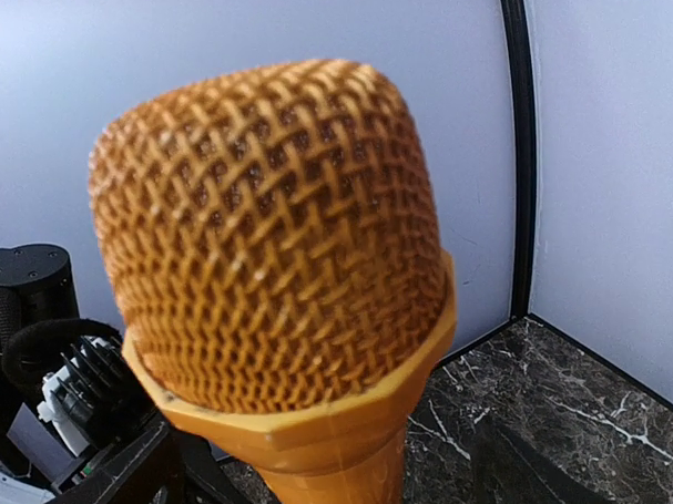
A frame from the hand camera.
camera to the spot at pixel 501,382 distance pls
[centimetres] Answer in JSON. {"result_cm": 58.3}
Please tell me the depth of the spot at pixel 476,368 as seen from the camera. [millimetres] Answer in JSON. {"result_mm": 626}
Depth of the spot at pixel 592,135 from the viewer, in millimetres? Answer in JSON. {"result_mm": 490}
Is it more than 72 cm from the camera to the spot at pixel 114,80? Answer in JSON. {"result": false}
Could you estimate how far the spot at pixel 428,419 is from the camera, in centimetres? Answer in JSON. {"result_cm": 55.1}
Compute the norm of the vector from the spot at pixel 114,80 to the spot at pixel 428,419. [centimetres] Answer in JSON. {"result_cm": 63.9}
